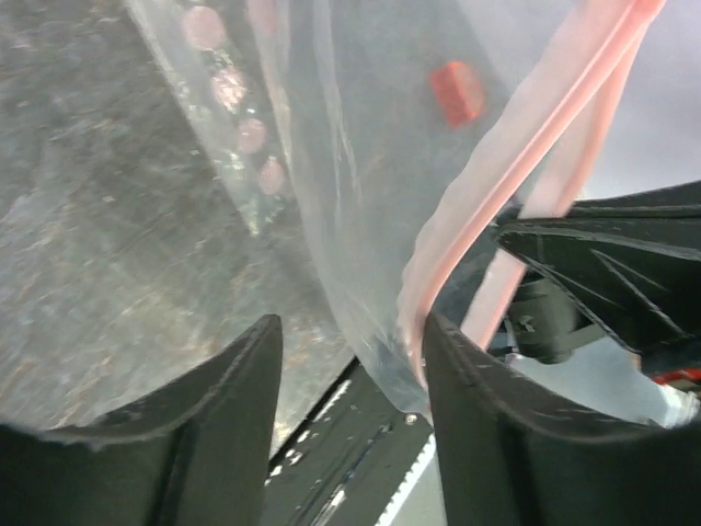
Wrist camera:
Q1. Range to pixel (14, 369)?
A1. 28.4cm

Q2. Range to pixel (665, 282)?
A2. 17.6cm

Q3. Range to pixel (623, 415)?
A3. 67.4cm

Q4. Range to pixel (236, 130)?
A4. 38.1cm

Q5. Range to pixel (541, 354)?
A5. 39.2cm

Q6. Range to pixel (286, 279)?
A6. 39.4cm

